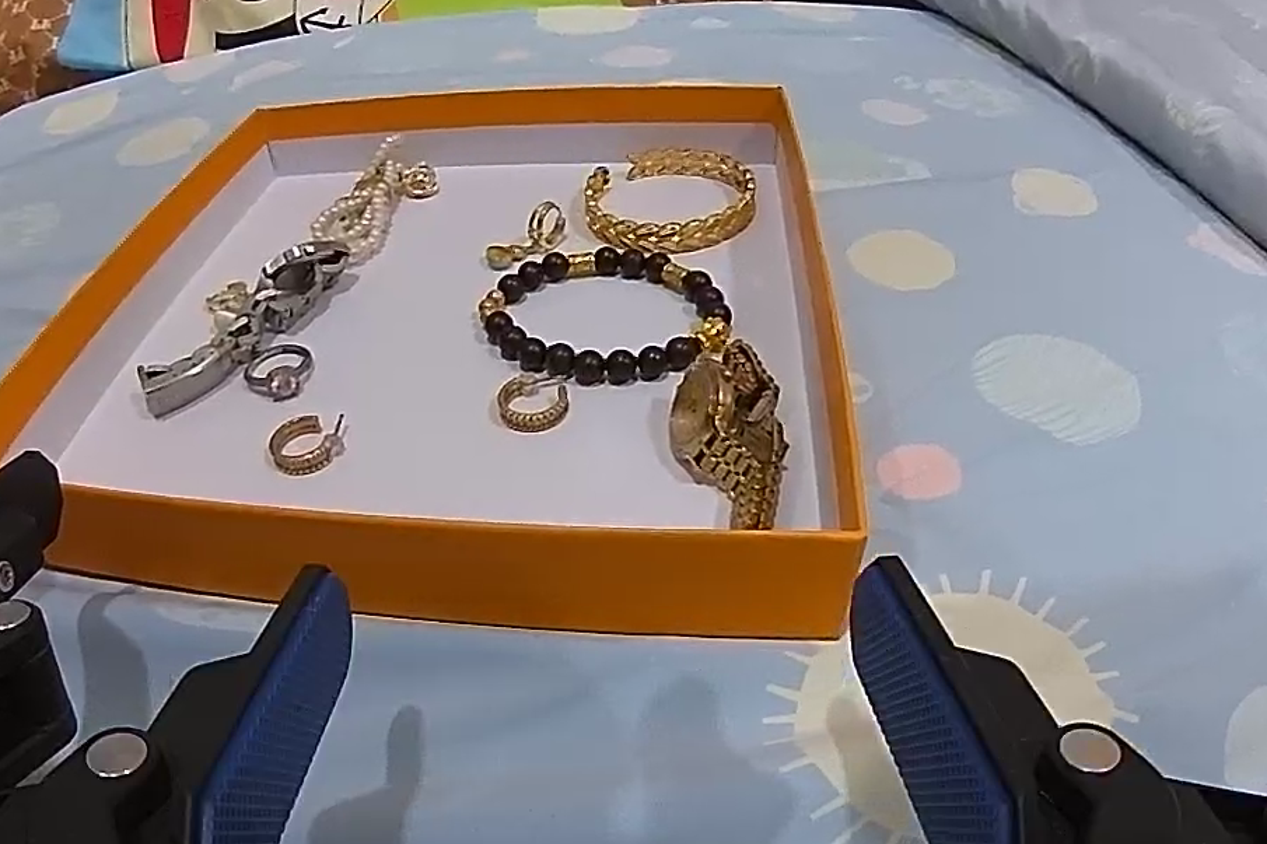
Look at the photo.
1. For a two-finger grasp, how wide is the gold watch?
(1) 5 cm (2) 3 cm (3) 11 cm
(2) 3 cm
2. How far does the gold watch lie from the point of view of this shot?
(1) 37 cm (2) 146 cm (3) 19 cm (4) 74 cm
(3) 19 cm
